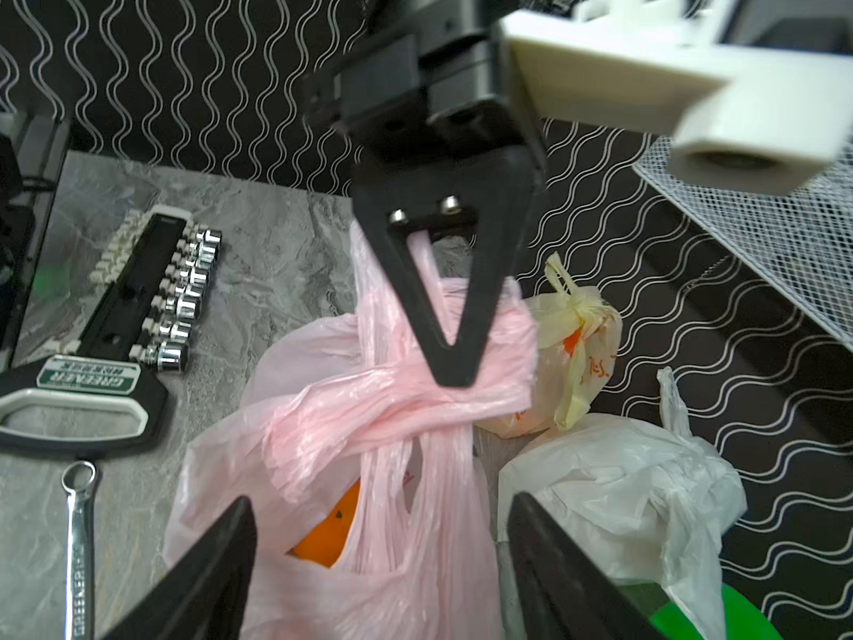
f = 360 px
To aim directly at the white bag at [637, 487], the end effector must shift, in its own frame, down.
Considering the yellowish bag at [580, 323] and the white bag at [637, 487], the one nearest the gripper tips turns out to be the white bag.
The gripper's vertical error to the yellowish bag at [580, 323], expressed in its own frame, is 11.6 cm down.
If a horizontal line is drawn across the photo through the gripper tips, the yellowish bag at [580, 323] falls above it.
